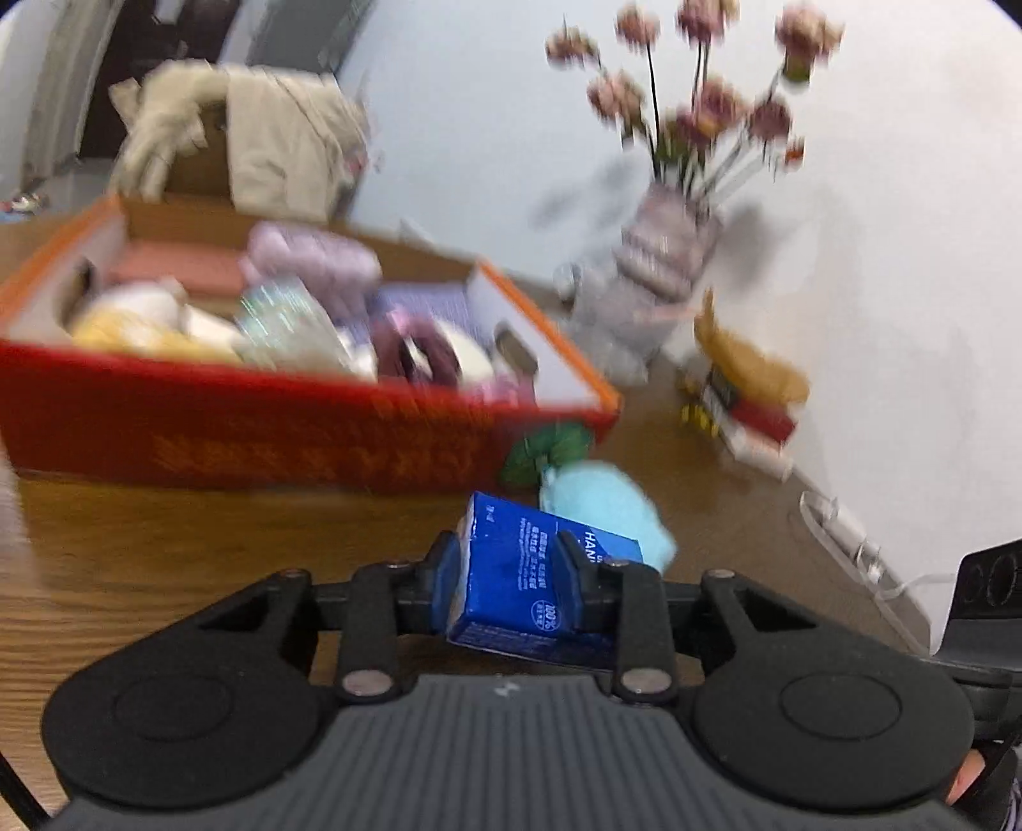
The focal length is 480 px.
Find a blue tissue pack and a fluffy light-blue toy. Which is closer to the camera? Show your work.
Blue tissue pack: pixel (516, 598), depth ≈ 12.6 cm
Fluffy light-blue toy: pixel (594, 495), depth ≈ 25.1 cm
Comparison: 12.6 < 25.1
Closer to the camera: blue tissue pack
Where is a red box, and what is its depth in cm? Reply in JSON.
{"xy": [214, 442], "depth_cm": 16.9}
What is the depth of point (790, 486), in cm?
51.8
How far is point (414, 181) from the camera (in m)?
1.384
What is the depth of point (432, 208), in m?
1.298
